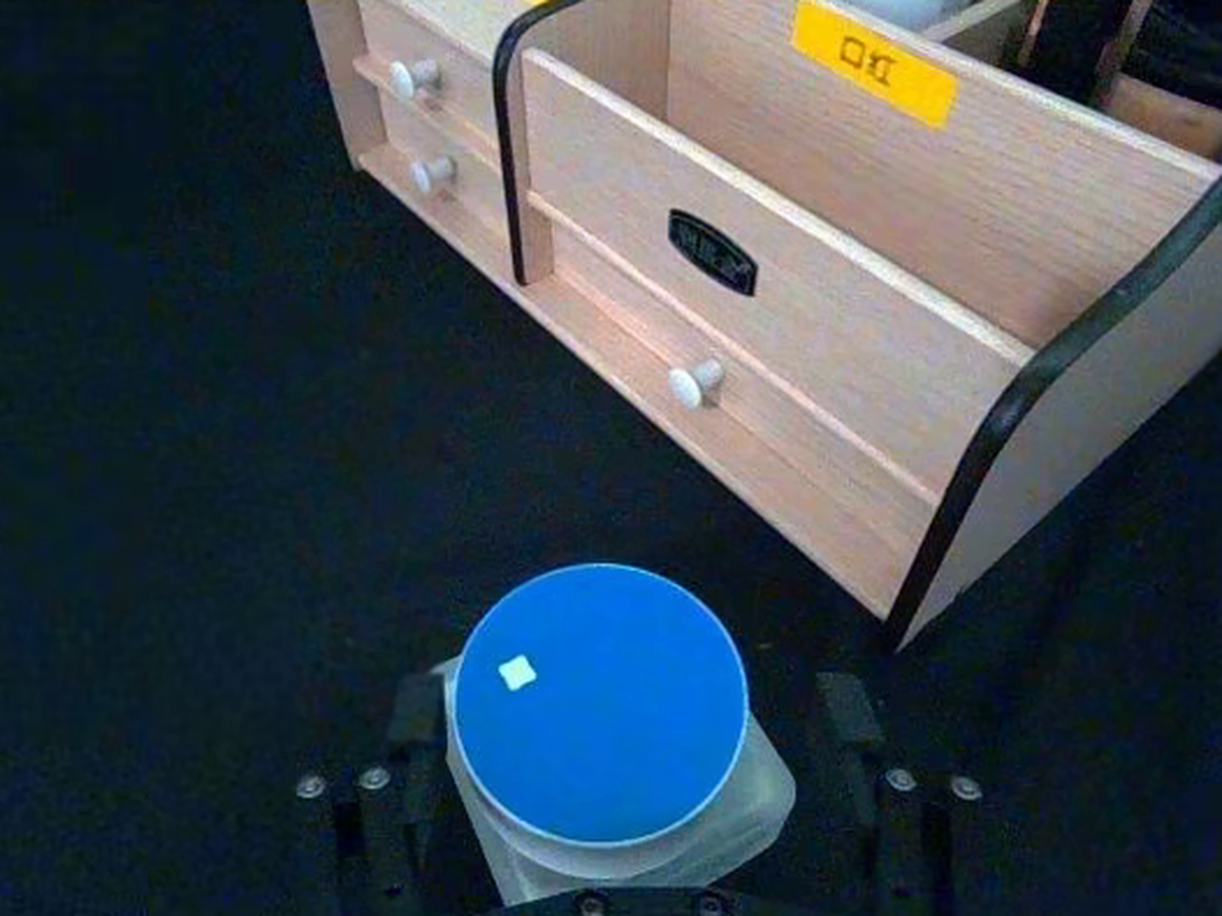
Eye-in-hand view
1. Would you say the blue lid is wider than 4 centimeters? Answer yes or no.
Yes.
